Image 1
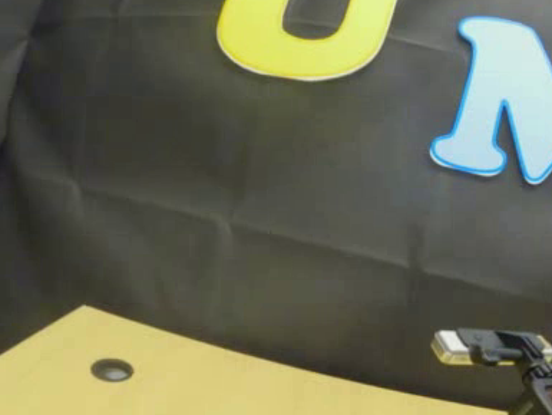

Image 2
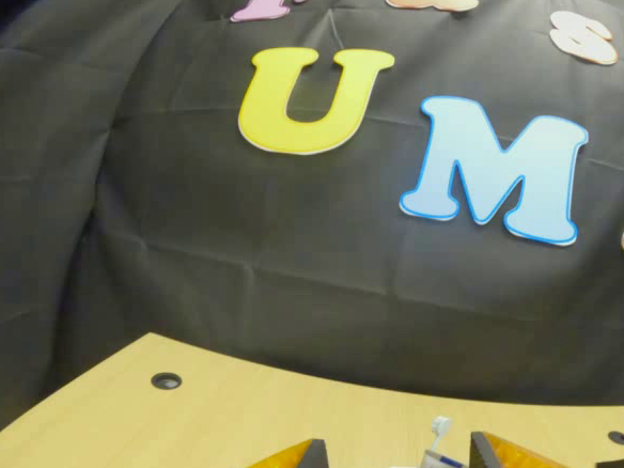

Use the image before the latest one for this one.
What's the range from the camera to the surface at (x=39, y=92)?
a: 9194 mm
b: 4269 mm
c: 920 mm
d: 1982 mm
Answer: c: 920 mm
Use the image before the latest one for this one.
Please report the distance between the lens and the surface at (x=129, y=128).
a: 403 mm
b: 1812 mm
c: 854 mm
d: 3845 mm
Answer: c: 854 mm
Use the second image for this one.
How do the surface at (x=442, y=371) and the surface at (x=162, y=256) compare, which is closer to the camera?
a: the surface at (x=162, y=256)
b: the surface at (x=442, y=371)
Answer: b: the surface at (x=442, y=371)
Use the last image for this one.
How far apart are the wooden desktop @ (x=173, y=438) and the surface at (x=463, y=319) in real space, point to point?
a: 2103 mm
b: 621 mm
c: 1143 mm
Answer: b: 621 mm
